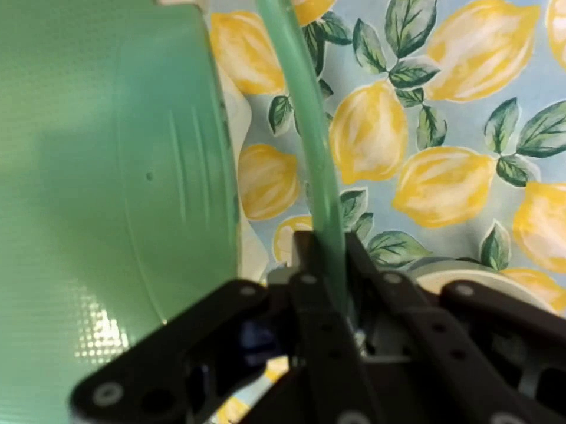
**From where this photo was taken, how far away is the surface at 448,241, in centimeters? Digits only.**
39.2

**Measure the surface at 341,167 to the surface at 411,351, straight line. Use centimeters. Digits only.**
30.1

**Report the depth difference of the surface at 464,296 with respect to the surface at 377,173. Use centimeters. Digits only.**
-26.4

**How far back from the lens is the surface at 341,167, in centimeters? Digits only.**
39.2

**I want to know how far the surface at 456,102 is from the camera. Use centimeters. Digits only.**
35.6

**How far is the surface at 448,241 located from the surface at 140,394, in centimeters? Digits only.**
35.4

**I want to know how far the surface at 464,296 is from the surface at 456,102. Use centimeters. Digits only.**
27.4

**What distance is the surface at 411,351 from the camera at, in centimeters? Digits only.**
10.0

